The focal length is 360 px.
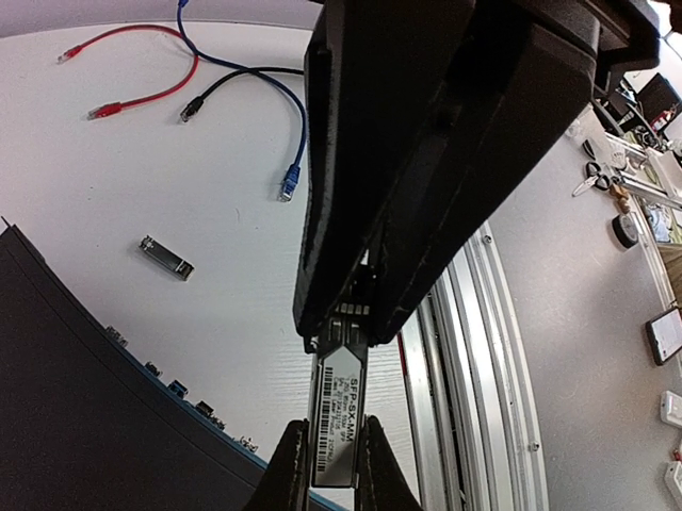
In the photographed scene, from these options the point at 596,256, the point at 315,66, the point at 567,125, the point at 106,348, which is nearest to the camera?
the point at 567,125

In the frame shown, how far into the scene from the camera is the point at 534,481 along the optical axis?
11.17 inches

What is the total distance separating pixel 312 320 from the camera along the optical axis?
79 millimetres

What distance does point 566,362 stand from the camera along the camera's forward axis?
0.362 metres

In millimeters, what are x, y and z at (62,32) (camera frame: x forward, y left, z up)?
(423, 458, 370)

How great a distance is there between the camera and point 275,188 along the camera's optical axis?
1.242 ft

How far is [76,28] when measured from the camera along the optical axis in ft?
1.424

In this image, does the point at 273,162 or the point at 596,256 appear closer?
the point at 273,162

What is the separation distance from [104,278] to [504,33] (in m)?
0.345

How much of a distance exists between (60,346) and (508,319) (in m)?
0.429

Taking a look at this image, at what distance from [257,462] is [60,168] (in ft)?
1.193

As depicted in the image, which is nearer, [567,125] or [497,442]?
[567,125]

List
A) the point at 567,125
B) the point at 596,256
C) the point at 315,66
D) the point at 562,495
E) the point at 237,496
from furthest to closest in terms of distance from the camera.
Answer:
the point at 596,256 → the point at 562,495 → the point at 237,496 → the point at 315,66 → the point at 567,125

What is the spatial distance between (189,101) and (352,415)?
1.436 feet

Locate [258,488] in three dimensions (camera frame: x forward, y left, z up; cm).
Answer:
(6.1, 1.5, -4.8)

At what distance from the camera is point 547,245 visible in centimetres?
43.6

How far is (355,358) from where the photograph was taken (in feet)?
0.277

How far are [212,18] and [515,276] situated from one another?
60.7 cm

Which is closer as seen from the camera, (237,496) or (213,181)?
(237,496)

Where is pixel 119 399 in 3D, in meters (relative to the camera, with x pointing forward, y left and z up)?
(0.215, 0.152, -0.108)

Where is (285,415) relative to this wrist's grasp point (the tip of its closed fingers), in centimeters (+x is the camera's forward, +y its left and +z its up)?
(18.7, 3.8, -8.6)

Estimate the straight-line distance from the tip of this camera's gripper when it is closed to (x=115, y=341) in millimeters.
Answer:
213

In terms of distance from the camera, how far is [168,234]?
32.6cm

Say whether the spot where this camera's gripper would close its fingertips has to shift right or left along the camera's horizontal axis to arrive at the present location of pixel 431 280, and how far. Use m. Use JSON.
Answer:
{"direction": "right", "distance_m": 0.022}

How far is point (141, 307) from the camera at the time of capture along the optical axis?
0.289 meters

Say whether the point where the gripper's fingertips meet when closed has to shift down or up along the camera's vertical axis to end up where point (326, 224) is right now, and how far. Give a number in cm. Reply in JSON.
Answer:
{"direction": "up", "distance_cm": 5.7}

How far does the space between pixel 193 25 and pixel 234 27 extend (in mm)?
70
